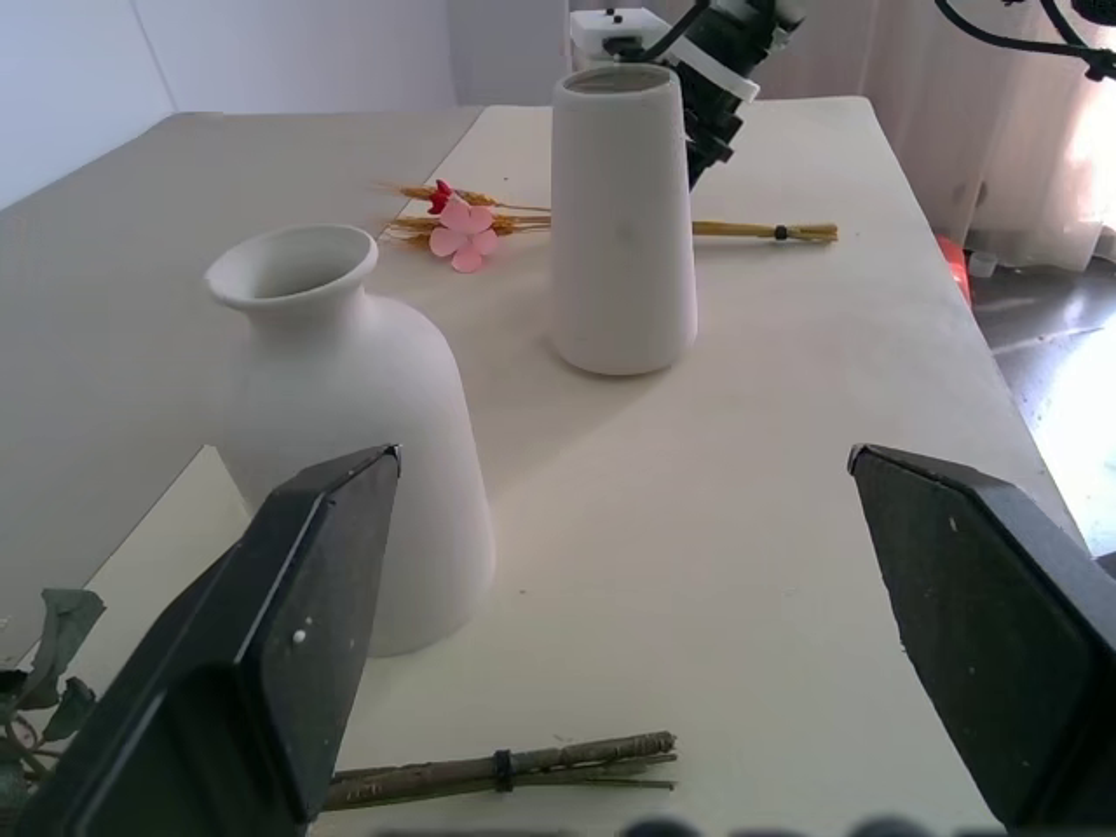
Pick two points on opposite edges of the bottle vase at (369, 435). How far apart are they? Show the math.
Physical size ≈ 7.6 cm
Endpoints: (225, 465), (467, 416)
Size in the image = √((467 - 225)² + (465 - 416)²) = 247 px
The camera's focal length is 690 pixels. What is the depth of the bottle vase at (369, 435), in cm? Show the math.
Depth = focal length × physical size / size in the image = 690 × 7.6 / 247 = 21.2 cm
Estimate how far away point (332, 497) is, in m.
0.08
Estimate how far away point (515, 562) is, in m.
0.28
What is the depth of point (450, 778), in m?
0.21
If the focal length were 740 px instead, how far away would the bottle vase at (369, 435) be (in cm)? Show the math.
Depth = focal length × physical size / size in the image = 740 × 7.6 / 247 = 22.8 cm
